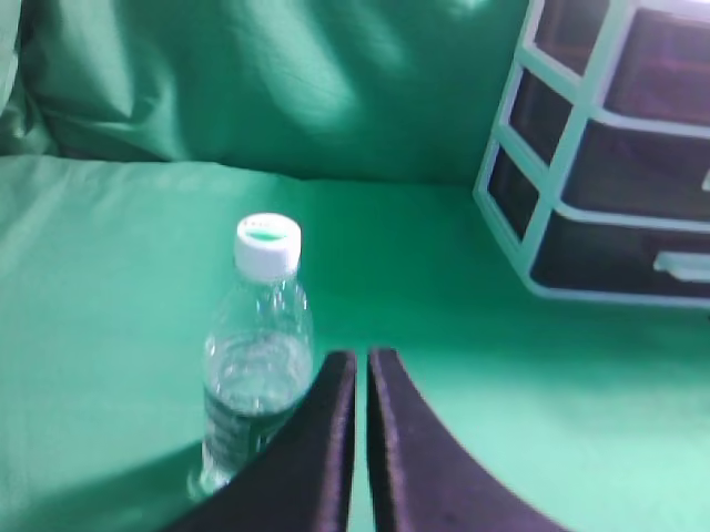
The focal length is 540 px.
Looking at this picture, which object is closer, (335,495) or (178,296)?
(335,495)

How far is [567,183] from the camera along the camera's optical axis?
505 millimetres

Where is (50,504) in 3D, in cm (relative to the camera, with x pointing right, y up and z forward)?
(-17.6, -14.8, 31.7)

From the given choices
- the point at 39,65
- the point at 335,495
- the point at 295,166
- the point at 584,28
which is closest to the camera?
the point at 335,495

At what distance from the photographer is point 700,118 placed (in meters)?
0.474

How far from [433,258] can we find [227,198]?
249 millimetres

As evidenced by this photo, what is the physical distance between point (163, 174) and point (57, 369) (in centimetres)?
32.1

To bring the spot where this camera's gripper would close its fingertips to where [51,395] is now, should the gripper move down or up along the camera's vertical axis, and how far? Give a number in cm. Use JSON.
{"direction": "down", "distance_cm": 7.0}

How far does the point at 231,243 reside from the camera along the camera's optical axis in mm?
566

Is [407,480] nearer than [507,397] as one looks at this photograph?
Yes

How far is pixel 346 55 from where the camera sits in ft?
2.076

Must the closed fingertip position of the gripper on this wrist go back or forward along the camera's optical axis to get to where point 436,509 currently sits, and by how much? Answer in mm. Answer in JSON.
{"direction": "back", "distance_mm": 57}

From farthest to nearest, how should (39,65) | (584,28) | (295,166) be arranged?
(295,166) > (39,65) > (584,28)

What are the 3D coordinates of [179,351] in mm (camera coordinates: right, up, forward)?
(-138, -82, 431)

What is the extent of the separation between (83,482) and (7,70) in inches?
17.68

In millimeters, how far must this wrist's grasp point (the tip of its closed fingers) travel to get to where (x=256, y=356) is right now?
168

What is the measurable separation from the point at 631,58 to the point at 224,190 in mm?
443

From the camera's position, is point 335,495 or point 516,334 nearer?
point 335,495

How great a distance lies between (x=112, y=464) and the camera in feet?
1.127

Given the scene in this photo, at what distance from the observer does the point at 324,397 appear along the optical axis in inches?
3.68

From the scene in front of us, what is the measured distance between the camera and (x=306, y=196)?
2.193ft

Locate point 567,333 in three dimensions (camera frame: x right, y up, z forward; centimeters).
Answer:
(20.1, -8.1, 51.9)

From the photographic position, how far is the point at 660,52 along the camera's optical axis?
1.457 ft

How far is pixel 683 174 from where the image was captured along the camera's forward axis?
0.501 metres

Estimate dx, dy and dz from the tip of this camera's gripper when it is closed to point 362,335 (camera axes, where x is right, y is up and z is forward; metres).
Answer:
(0.004, -0.044, 0.354)

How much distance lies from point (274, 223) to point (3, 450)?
0.240 meters

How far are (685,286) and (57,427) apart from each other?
58.4 centimetres
